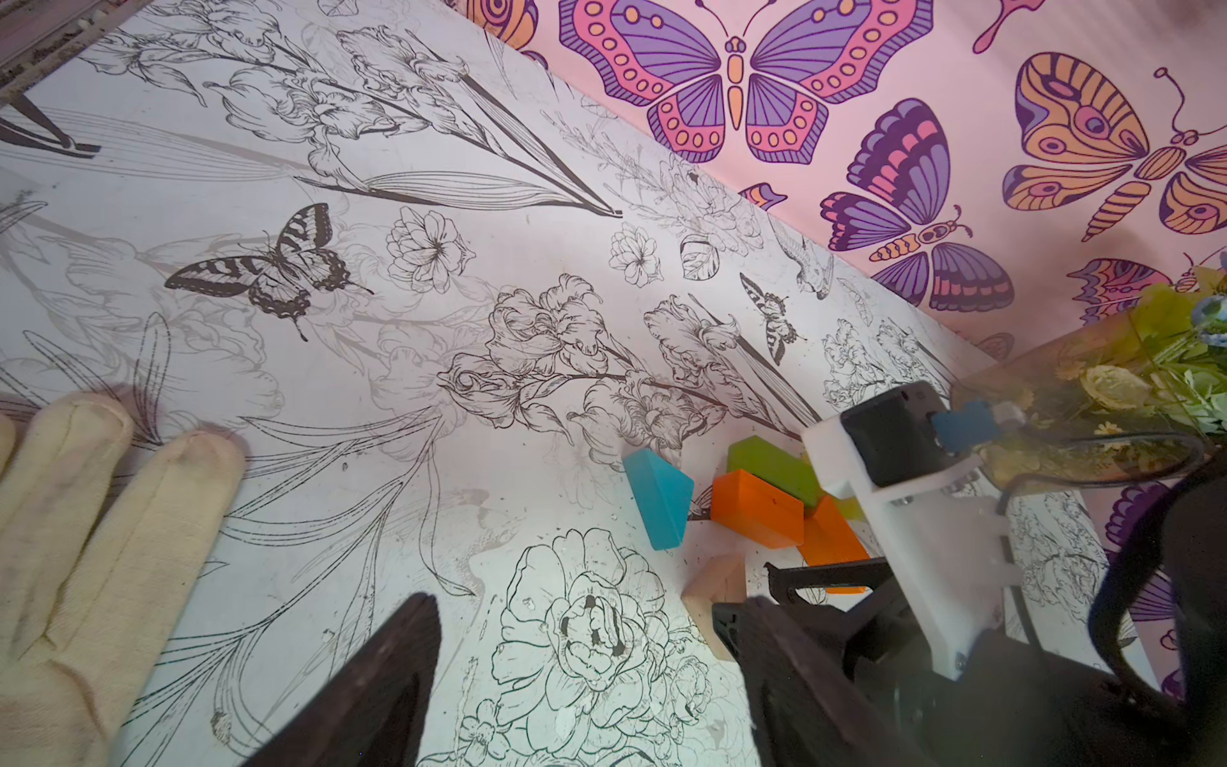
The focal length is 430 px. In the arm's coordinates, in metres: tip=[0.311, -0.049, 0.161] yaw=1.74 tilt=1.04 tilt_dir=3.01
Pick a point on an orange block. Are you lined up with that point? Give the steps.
Orange block: at (756, 509)
Going straight down, the gripper lands at: (456, 625)
Gap right in the image ≈ 0.186 m
Gap up in the image ≈ 0.065 m
Image right, in the arm's axes = (cos(yaw), sin(yaw)) = (cos(1.74), sin(1.74)) = (-0.168, 0.986)
Image up, in the arm's axes = (-sin(yaw), cos(yaw)) = (-0.986, -0.168)
Move = gap right × image right + gap up × image up = 0.186 × (-0.168, 0.986) + 0.065 × (-0.986, -0.168) = (-0.095, 0.172) m
Goal = tip + move = (0.311, -0.049) + (-0.095, 0.172) = (0.216, 0.123) m
Distance to move = √((-0.095)² + 0.172²) = 0.196 m
Lined up (within 0.02 m)? 0.196 ≥ 0.02, so no
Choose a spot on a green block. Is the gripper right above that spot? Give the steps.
Green block: at (781, 470)
Going straight down, the gripper lands at: (456, 625)
Gap right in the image ≈ 0.219 m
Gap up in the image ≈ 0.095 m
Image right, in the arm's axes = (cos(yaw), sin(yaw)) = (cos(1.74), sin(1.74)) = (-0.168, 0.986)
Image up, in the arm's axes = (-sin(yaw), cos(yaw)) = (-0.986, -0.168)
Move = gap right × image right + gap up × image up = 0.219 × (-0.168, 0.986) + 0.095 × (-0.986, -0.168) = (-0.130, 0.200) m
Goal = tip + move = (0.311, -0.049) + (-0.130, 0.200) = (0.181, 0.151) m
Distance to move = √((-0.130)² + 0.200²) = 0.239 m
Lined up (within 0.02 m)? 0.239 ≥ 0.02, so no
